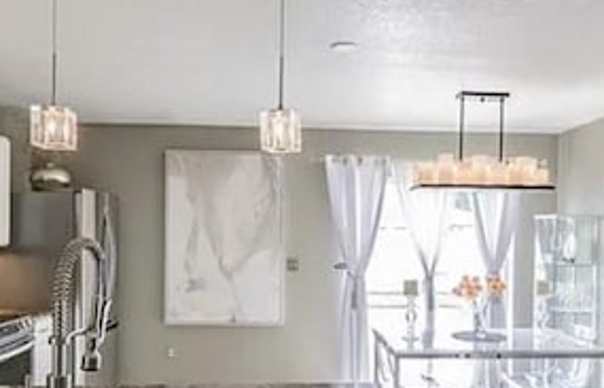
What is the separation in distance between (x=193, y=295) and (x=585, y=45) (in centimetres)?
387

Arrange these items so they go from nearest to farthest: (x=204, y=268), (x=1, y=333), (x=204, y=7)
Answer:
(x=204, y=7) < (x=1, y=333) < (x=204, y=268)

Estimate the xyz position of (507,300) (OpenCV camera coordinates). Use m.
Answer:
(1.83, 0.95, 6.85)

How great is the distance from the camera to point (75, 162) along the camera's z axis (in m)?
6.52

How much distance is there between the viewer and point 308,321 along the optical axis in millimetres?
6587

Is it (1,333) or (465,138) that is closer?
(1,333)

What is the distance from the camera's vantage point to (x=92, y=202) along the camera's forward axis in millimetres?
5745

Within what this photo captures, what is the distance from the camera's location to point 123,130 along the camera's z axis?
6599 millimetres

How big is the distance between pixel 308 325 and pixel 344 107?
1971 millimetres

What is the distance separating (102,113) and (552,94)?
3.32 metres

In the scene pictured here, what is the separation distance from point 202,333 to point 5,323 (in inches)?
88.4

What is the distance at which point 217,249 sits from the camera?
6537mm

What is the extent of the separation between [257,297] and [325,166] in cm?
125

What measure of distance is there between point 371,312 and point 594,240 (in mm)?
1924

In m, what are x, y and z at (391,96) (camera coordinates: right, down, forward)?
(0.60, -0.64, 5.27)

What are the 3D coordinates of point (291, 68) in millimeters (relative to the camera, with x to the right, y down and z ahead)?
(-57, -691, 4431)

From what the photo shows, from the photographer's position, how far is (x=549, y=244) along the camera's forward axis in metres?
6.35

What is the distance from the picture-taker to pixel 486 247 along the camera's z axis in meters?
6.71

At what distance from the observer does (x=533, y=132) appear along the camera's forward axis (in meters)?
6.88

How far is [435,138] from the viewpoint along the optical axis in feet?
22.2

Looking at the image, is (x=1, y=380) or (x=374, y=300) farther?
(x=374, y=300)

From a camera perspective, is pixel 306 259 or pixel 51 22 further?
pixel 306 259

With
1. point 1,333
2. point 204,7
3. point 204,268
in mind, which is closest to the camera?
point 204,7
